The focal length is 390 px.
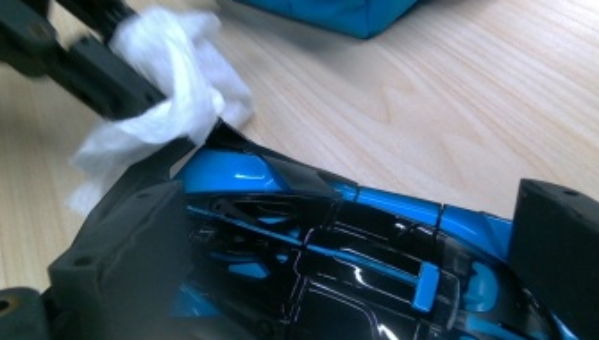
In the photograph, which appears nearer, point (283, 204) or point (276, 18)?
point (283, 204)

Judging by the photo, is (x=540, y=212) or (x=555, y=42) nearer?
(x=540, y=212)

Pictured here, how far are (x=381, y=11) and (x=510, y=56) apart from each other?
65 mm

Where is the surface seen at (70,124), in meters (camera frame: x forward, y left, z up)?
(0.187, 0.108, 0.021)

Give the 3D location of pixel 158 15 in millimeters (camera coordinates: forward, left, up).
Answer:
(140, 50, 55)

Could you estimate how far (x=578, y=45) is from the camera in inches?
7.08

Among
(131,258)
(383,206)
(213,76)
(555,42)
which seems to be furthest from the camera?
(555,42)

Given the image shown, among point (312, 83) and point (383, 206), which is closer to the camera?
point (383, 206)

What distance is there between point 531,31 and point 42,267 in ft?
0.78

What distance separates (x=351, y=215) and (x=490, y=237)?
3.8 cm

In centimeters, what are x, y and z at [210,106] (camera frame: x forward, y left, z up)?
(12.1, 2.7, 2.0)

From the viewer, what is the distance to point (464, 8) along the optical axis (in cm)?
21.0

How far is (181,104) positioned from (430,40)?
0.448 ft

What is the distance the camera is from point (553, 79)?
0.17 m

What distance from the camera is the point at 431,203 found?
0.364ft

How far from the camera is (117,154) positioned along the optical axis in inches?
4.54

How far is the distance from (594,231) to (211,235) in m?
0.09

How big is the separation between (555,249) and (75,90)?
146mm

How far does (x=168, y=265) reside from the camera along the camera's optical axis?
0.07m

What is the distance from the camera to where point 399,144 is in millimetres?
155

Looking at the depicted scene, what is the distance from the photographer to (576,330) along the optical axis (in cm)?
6.8

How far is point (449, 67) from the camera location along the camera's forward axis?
181mm

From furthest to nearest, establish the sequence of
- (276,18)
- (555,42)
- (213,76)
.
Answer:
(276,18) > (555,42) > (213,76)
